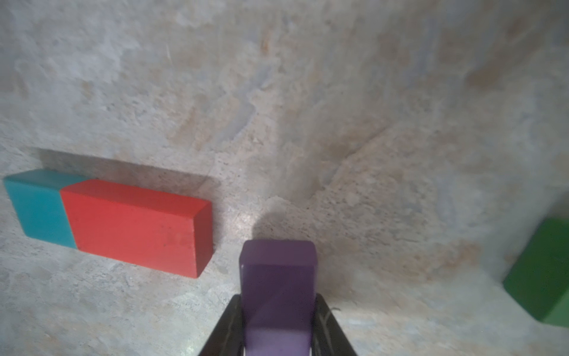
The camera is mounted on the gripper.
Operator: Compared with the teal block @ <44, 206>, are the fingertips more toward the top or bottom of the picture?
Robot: bottom
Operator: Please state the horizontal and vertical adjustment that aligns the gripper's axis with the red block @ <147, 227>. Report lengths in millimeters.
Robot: 54 millimetres left, 37 millimetres up
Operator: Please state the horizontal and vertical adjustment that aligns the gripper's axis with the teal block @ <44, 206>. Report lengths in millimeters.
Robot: 104 millimetres left, 41 millimetres up
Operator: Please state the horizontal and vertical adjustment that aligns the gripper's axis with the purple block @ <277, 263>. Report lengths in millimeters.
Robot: 0 millimetres left, 30 millimetres up
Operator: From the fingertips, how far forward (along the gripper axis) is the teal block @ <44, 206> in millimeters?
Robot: approximately 12 millimetres
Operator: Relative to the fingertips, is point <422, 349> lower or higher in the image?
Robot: lower
